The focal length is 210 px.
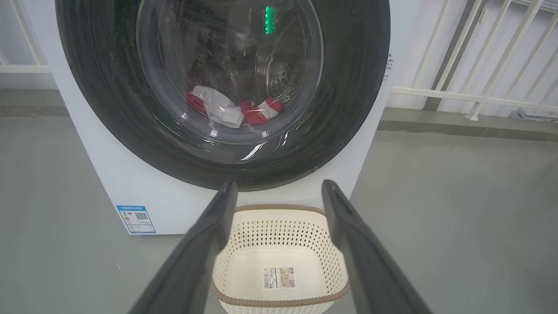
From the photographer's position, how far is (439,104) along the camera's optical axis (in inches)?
62.06

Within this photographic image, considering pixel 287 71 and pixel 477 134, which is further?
pixel 477 134

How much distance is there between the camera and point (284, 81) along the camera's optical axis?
1.506 feet

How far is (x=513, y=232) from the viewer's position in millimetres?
748

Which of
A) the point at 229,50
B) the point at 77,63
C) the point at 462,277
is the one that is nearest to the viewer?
the point at 77,63

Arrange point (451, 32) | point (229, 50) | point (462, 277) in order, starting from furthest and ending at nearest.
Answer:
point (451, 32), point (462, 277), point (229, 50)

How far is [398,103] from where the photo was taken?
1619 millimetres

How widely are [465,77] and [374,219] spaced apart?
136.9 cm

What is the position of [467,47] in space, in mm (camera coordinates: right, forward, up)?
(1191, 1270, 783)

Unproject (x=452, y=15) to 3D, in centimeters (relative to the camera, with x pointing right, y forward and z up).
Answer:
(104.6, 119.9, 93.8)

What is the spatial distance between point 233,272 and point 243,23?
576mm

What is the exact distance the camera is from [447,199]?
34.75 inches

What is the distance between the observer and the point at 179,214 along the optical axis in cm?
55.9

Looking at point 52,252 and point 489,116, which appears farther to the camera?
point 489,116

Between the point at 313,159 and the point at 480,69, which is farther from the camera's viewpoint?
the point at 480,69

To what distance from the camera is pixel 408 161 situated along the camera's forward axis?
1.11 meters

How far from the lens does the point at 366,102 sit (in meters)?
0.37

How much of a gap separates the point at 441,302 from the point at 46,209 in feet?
3.95

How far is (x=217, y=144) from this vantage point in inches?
17.65

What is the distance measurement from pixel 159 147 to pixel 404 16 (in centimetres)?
49.0

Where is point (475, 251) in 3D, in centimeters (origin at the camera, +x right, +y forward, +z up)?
(64.8, 67.1, -26.6)

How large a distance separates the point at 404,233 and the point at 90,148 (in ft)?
2.98

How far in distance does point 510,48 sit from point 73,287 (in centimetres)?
229.2
